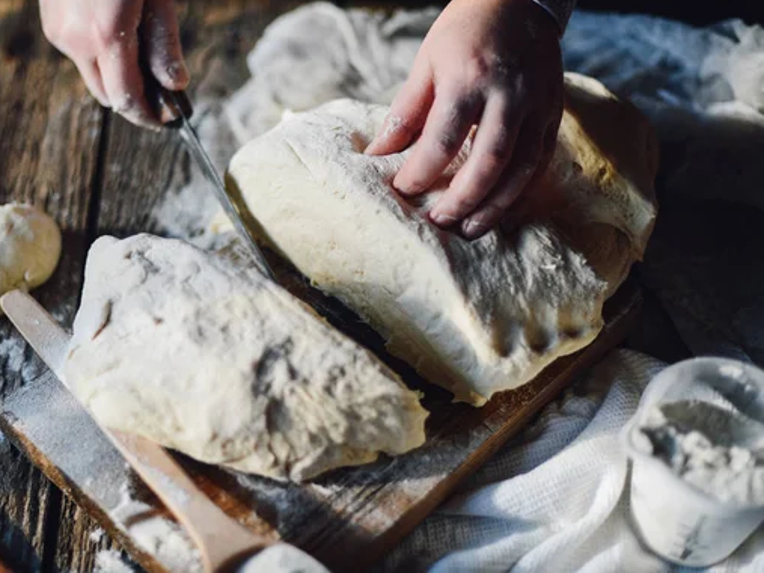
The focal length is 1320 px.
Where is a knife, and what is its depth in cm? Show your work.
Pixel: (201, 157)
Endpoints: (143, 61), (273, 279)
Apparent size = √((273 − 143)² + (279 − 61)²) = 254 px
Physical size ≈ 14.9 cm
Distance = focal length × physical size ÷ apparent size = 1320 × 14.9 ÷ 254 = 77.4 cm
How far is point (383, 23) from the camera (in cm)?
105.1
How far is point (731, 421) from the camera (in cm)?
67.3
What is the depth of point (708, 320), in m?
0.826
